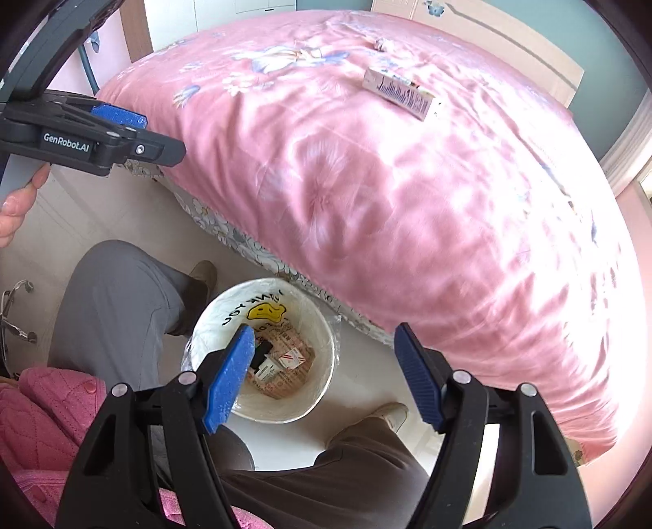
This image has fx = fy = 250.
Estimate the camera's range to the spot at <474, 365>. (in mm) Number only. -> 250
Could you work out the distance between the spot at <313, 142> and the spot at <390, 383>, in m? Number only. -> 0.646
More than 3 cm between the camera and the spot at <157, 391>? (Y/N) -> Y.
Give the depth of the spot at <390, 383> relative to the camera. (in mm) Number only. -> 641
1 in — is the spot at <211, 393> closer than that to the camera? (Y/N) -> N.
